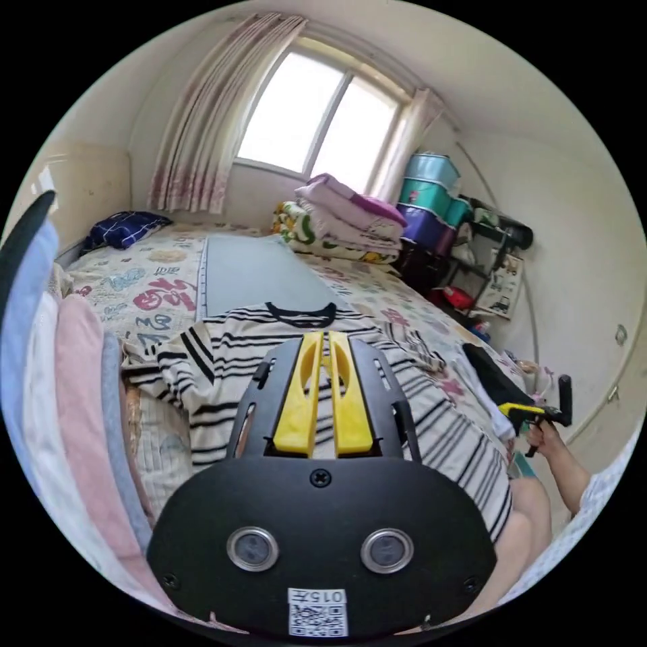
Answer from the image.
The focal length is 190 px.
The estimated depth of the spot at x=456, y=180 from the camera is 135.0 centimetres.
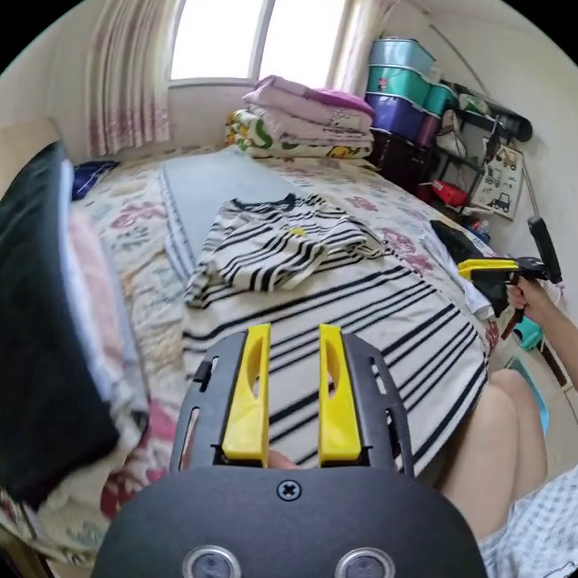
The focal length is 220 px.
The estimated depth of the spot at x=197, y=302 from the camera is 35.1 centimetres.
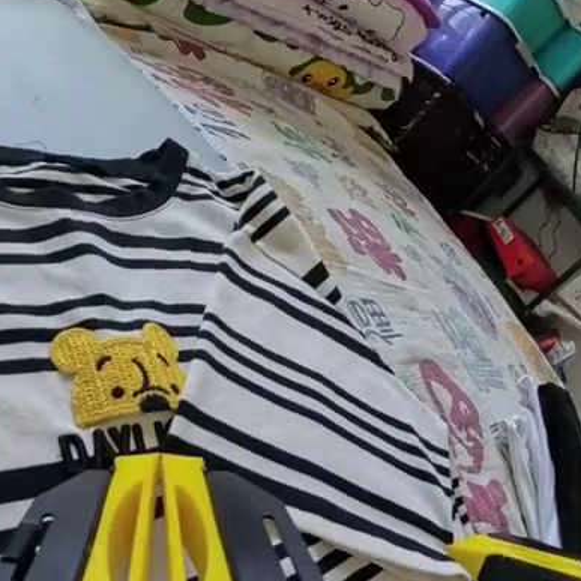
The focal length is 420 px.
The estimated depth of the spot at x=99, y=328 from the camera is 19.7 centimetres.
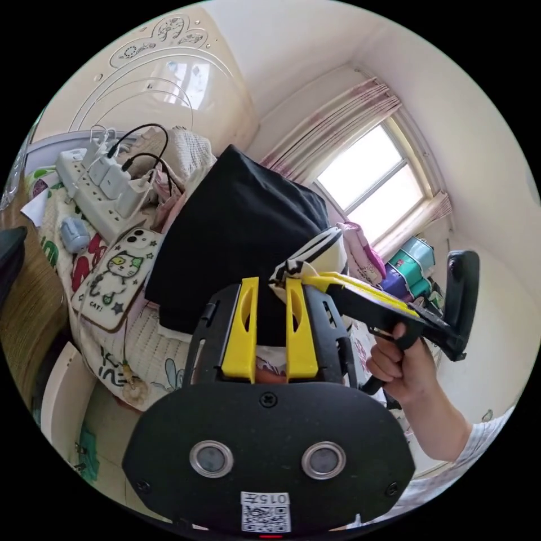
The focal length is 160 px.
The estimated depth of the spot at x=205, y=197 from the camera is 22.9 centimetres.
